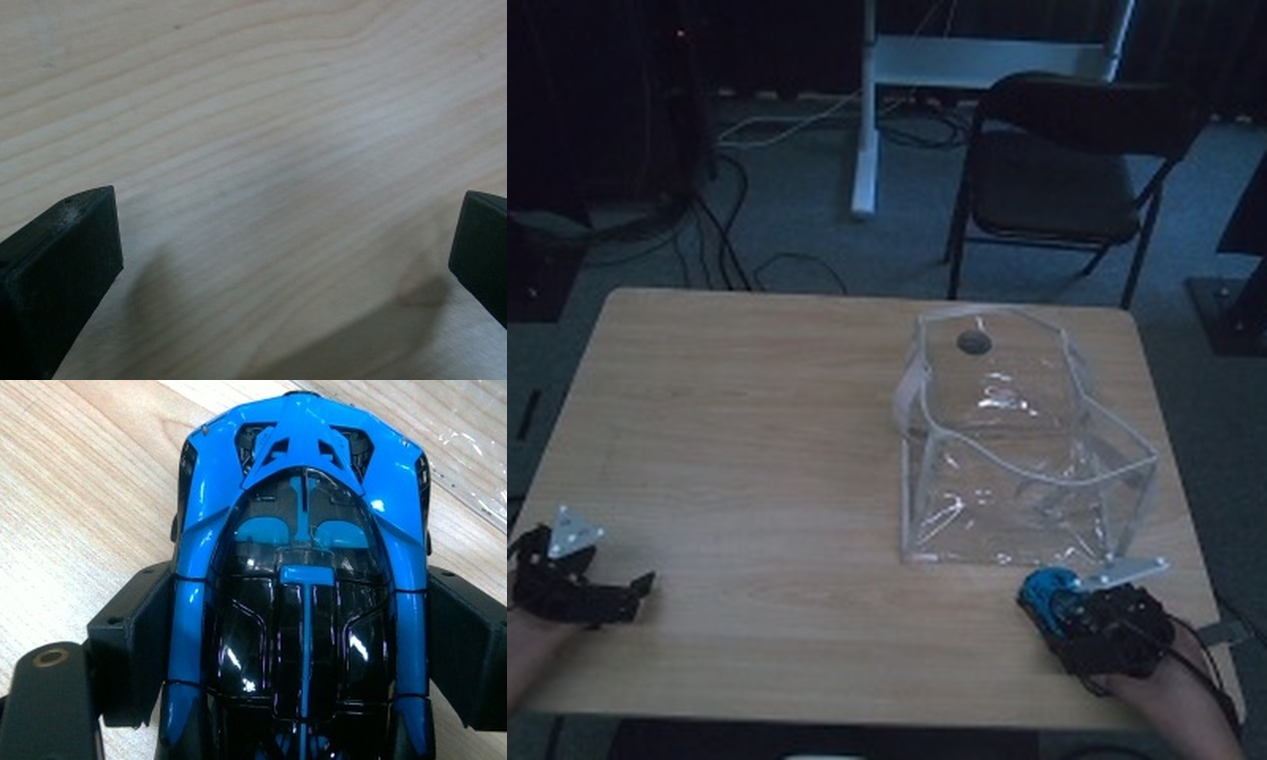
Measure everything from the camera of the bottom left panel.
closer: pixel (1, 572) or the blue toy car located at (303, 539) ... the blue toy car located at (303, 539)
distance from camera to pixel (342, 411) ... 10.2 cm
spatial distance the blue toy car located at (303, 539) to pixel (157, 624) ... 3.6 cm
straight-line distance pixel (16, 554) to pixel (484, 706) ... 13.4 cm
pixel (157, 624) range from camera ... 7.2 cm
deeper of pixel (129, 459) and pixel (120, 637) ... pixel (129, 459)
distance camera to pixel (16, 554) ... 11.2 cm
